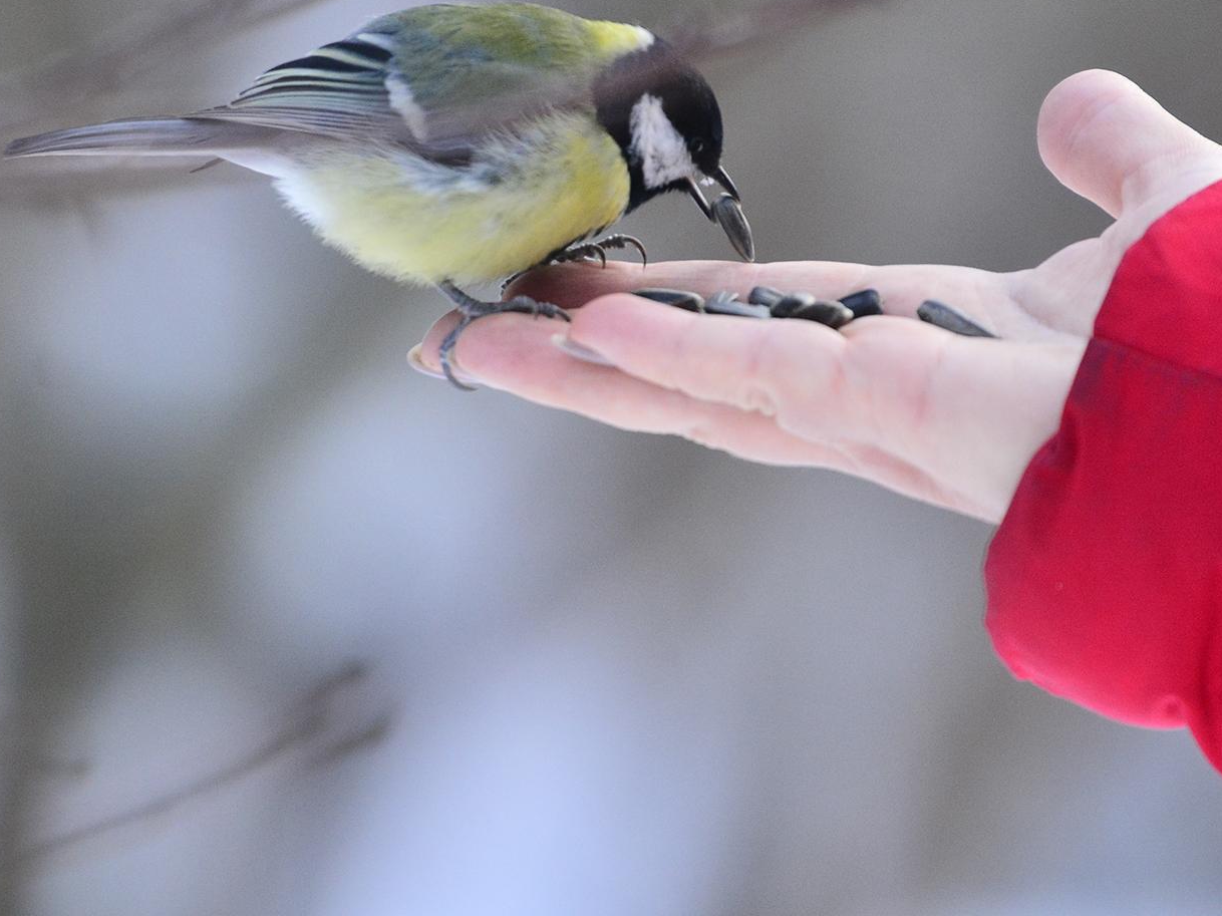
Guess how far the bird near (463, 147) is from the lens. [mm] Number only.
303
